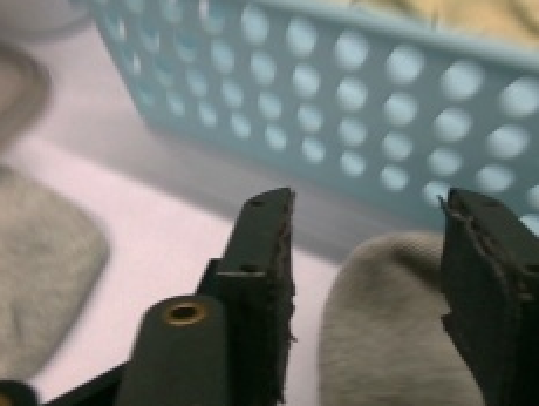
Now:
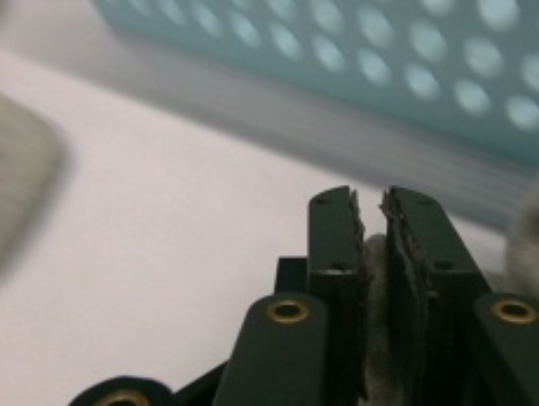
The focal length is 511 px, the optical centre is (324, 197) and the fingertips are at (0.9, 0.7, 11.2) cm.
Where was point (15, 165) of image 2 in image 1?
[61, 260]
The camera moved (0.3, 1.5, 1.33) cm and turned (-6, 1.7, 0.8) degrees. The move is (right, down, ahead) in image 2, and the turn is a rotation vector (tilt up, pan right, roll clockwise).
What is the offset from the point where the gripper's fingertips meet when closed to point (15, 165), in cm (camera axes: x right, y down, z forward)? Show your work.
Same point in image 1: (61, 260)
Lens distortion: small
With the camera's turn undone = (61, 260) rotated by (6, -1.7, -0.8) degrees = (44, 211)
Disparity in y = 211 - 165 = 46 px
Pixels from centre = 211 - 197 = 14 px
Depth = (focal length * move down - pixels from centre * move ahead) / disparity = (511 * 1.5 - 14 * 1.33) / 46 = (766.5 - 18.62) / 46 = 747.88 / 46 = 16.3 cm
Right of the camera = (x - centre x) * depth / focal length = (15 - 324) * 16.3 / 511 = -9.9 cm
Down from the camera = (y - centre y) * depth / focal length = (165 - 197) * 16.3 / 511 = -1.0 cm
Offset = (right, down, depth) - fingertips = (-9.9, -1.0, 16.3) - (0.9, 0.7, 11.2) = (-10.8, -1.7, 5.1) cm
Is that point where the fingertips would close? no
